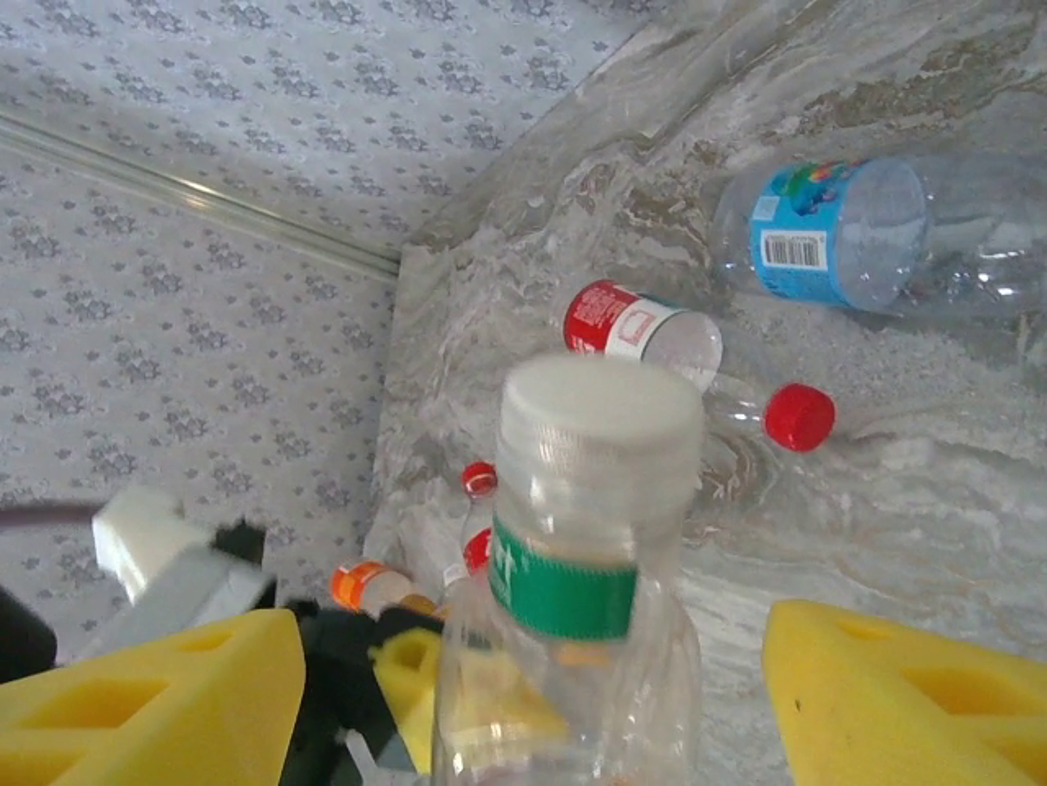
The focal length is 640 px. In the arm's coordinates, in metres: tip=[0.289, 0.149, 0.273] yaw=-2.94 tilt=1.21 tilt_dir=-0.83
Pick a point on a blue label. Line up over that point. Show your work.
Blue label: at (800, 254)
Going straight down, the gripper lands: right of the image
Error right in the image ~ -0.033 m
Error up in the image ~ 0.184 m
Image right, in the arm's axes = (cos(yaw), sin(yaw)) = (cos(-2.94), sin(-2.94)) = (-0.980, -0.200)
Image up, in the arm's axes = (-sin(yaw), cos(yaw)) = (0.200, -0.980)
Move = error right * image right + error up * image up = -0.033 * (-0.980, -0.200) + 0.184 * (0.200, -0.980) = (0.069, -0.174) m
Goal = tip + move = (0.289, 0.149) + (0.069, -0.174) = (0.358, -0.025) m
Length of the move = sqrt(0.069**2 + (-0.174)**2) = 0.187 m
Lined up to begin with (within 0.02 m)? 0.187 >= 0.02, so no
